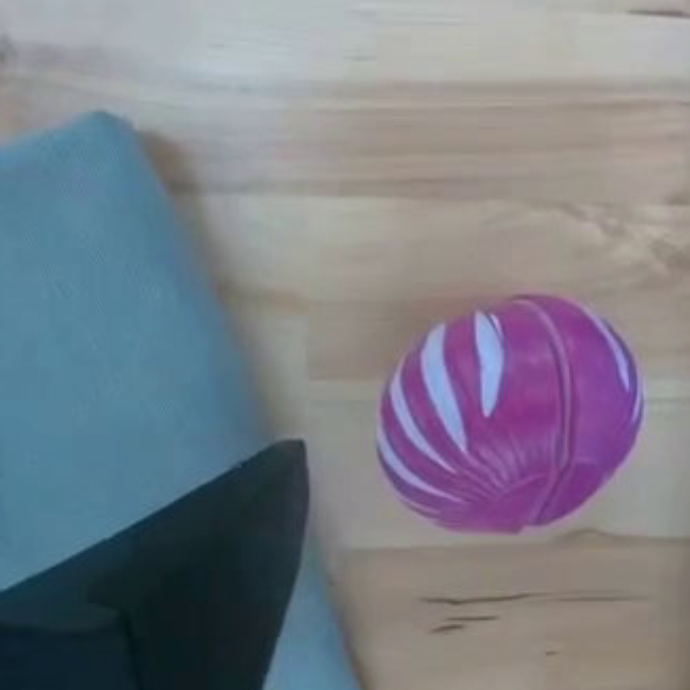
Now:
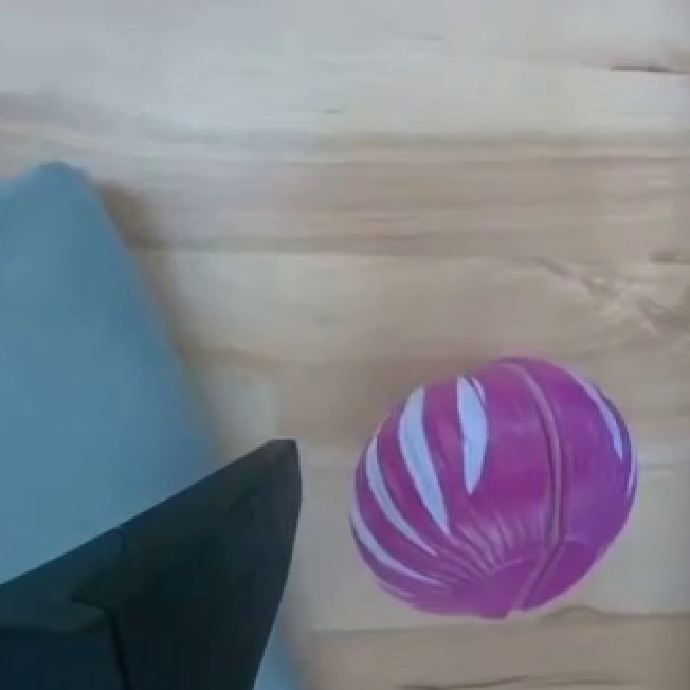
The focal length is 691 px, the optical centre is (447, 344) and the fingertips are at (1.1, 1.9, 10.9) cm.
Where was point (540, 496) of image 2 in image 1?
[552, 421]
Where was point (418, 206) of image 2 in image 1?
[440, 151]
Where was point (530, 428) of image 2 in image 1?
[543, 361]
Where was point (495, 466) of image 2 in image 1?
[511, 394]
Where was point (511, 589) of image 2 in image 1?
[524, 506]
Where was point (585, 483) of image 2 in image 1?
[594, 411]
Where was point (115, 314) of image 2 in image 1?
[159, 254]
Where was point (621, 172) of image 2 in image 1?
[637, 118]
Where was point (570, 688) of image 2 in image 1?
[581, 603]
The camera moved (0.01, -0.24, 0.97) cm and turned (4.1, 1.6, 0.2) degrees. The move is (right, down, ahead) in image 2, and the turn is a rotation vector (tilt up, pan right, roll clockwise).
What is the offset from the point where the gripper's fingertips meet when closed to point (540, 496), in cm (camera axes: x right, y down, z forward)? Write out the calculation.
In image 1: (552, 421)
Lens distortion: small
With the camera's turn undone = (552, 421) rotated by (-4.1, -1.6, -0.2) degrees = (534, 471)
Parallax in y = 471 − 496 = -25 px
Pixels from centre = 471 − 344 = 127 px
Depth = (focal length × move down − pixels from centre × move ahead) / parallax = (691 × (-0.24) − 127 × 0.97) / (-25) = (-165.84 − 123.19) / (-25) = -289.03 / (-25) = 11.6 cm
Right of the camera = (x − centre x) × depth / focal length = (540 − 447) × 11.6 / 691 = 1.6 cm
Down from the camera = (y − centre y) × depth / focal length = (496 − 344) × 11.6 / 691 = 2.6 cm
From the fingertips = (right, down, depth) − fingertips = (1.6, 2.6, 11.6) − (1.1, 1.9, 10.9) = (0.5, 0.7, 0.7) cm
Between the fingers? yes
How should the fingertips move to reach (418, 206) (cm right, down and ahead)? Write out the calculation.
In image 1: (440, 151)
Lens distortion: small
With the camera's turn undone = (440, 151) rotated by (-4.1, -1.6, -0.2) degrees = (420, 203)
Parallax in y = 203 − 206 = -3 px, too small to triangulate
Estimated depth ≈ 15.3 cm
Right of the camera = (x − centre x) × depth / focal length = (418 − 447) × 15.3 / 691 = -0.6 cm
Down from the camera = (y − centre y) × depth / focal length = (206 − 344) × 15.3 / 691 = -3.1 cm
From the fingertips = (right, down, depth) − fingertips = (-0.6, -3.1, 15.3) − (1.1, 1.9, 10.9) = (-1.7, -5.0, 4.4) cm
Between the fingers? no
